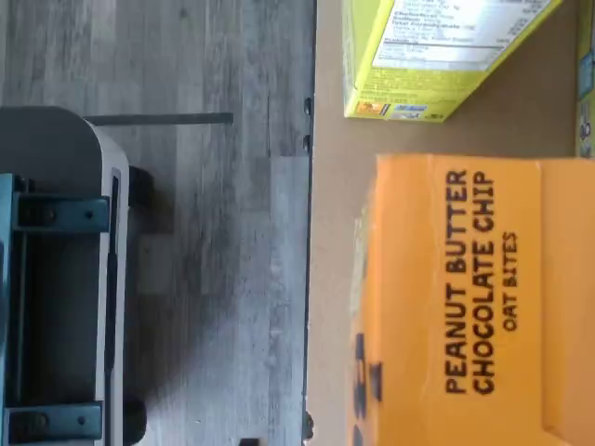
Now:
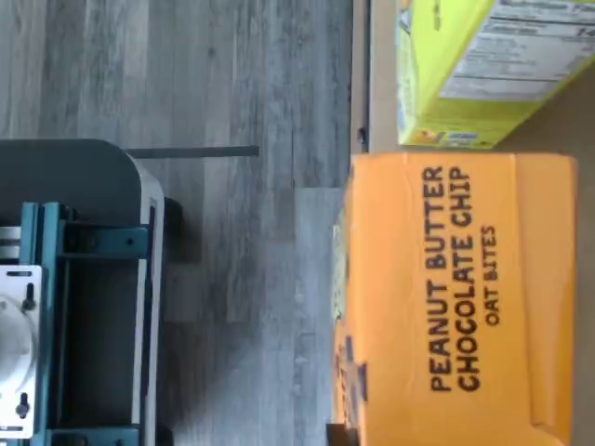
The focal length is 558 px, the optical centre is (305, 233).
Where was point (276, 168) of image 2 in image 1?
[251, 136]
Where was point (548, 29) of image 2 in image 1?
out of view
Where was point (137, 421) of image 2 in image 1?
[101, 397]
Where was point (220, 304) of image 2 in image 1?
[194, 276]
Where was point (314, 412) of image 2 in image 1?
[289, 382]
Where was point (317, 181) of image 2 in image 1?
[293, 150]
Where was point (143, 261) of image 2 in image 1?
[105, 234]
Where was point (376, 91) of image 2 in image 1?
[321, 57]
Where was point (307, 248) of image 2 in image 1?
[282, 219]
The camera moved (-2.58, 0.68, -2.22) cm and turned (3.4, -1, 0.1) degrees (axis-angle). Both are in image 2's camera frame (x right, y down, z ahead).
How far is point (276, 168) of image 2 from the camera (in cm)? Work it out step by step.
In image 1: (251, 136)
Lens distortion: small
Without the rotation = (251, 136) rotated by (-3.4, 1, -0.1) degrees = (261, 170)
Parallax in x = 261 − 276 = -15 px
Pixels from centre = 261 − 305 = -44 px
Depth = (focal length × move right − pixels from centre × move ahead) ÷ parallax = (558 × (-2.58) − (-44) × (-2.22)) ÷ (-15) = (-1439.64 − 97.68) ÷ (-15) = -1537.32 ÷ (-15) = 102.5 cm
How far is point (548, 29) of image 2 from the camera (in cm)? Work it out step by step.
In image 1: out of view, so can't triangulate
Estimated depth ≈ 17.1 cm
